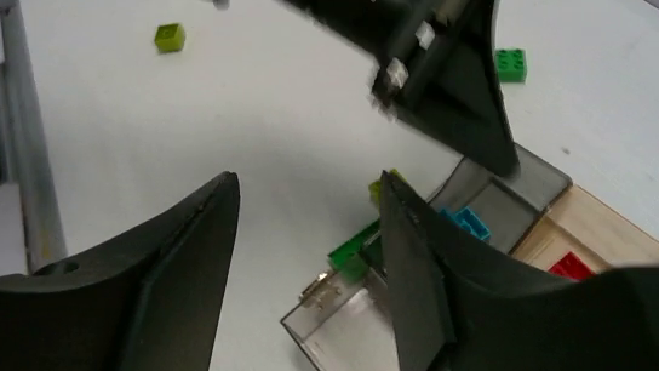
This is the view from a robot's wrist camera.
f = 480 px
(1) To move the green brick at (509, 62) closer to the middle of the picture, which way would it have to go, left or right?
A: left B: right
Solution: A
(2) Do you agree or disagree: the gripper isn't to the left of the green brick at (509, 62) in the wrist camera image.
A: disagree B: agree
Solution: A
